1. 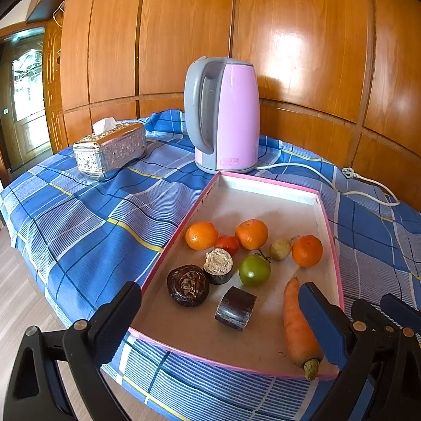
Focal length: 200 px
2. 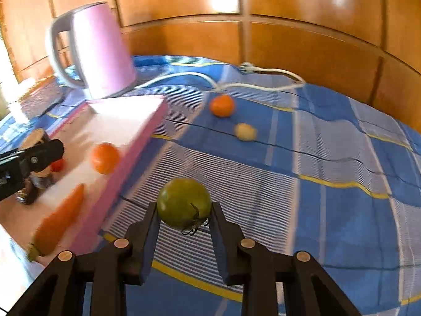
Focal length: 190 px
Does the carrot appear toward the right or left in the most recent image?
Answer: Left
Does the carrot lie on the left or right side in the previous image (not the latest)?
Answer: Right
